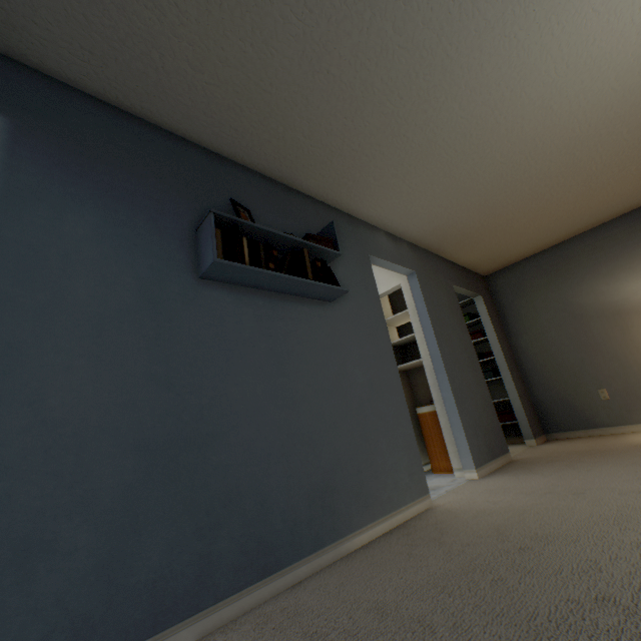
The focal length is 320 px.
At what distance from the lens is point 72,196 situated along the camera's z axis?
1452 millimetres

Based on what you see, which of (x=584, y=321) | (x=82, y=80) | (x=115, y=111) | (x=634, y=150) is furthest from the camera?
(x=584, y=321)

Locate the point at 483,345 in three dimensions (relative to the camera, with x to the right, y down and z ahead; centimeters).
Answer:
(257, 39, 506)

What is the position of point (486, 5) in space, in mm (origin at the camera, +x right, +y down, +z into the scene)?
(841, -1599, 1627)

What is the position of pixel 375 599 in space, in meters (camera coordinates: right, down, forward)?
(0.21, 1.07, 1.23)

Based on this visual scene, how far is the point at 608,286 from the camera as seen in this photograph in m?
4.02

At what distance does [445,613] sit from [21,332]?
1774mm

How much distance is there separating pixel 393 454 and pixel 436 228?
2470 mm

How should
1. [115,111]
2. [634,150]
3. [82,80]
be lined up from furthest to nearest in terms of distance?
1. [634,150]
2. [115,111]
3. [82,80]

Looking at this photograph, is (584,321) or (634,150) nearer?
(634,150)

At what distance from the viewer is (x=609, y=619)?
35.7 inches

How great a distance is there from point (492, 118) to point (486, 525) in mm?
2637

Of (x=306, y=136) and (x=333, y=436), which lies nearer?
(x=333, y=436)

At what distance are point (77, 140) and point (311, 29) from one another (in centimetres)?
128

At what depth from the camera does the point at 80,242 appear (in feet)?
4.61

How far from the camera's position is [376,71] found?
184cm

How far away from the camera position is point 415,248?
12.3 ft

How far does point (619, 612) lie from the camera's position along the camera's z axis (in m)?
0.93

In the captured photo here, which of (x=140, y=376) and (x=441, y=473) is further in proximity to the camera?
(x=441, y=473)

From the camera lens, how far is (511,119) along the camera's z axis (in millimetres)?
2326

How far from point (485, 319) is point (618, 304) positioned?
4.82 ft

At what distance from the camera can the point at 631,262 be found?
12.8 ft

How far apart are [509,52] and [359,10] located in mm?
969
